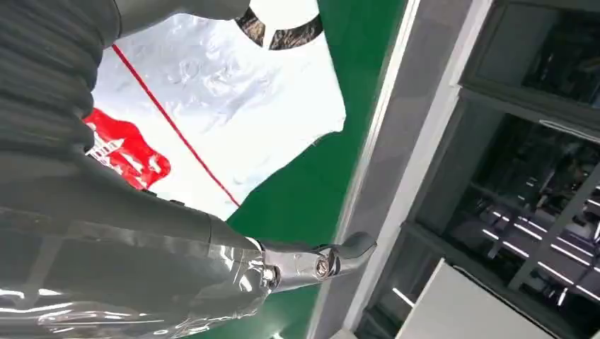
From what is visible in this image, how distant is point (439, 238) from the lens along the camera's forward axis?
2851 millimetres

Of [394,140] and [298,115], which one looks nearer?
[298,115]

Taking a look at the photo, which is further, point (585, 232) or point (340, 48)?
point (585, 232)

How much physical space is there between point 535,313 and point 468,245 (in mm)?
671

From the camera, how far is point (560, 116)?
6.537ft

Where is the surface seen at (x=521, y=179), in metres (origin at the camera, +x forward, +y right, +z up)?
(2.431, 1.772, -0.065)

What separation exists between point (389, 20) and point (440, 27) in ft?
5.641

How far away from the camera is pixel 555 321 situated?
2.201 meters

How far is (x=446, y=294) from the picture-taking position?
2.657 meters

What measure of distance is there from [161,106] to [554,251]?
2942mm

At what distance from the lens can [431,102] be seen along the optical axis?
2372 mm

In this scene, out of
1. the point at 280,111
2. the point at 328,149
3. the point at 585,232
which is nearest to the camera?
the point at 280,111

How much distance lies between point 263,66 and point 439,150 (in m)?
2.707

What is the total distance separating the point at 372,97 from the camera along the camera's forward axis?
2.021ft

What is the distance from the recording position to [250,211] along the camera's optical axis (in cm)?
52.3

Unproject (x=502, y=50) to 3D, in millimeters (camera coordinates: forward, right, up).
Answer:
(2281, 1520, 915)

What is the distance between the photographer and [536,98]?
2079 mm

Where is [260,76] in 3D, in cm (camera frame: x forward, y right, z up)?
(34.7, -4.6, 10.8)

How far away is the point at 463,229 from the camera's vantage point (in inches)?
109.52

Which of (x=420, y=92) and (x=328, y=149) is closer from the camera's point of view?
(x=328, y=149)

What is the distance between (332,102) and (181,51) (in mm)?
237

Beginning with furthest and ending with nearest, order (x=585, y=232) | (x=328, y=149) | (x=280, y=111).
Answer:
(x=585, y=232)
(x=328, y=149)
(x=280, y=111)

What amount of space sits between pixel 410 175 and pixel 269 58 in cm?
255.2
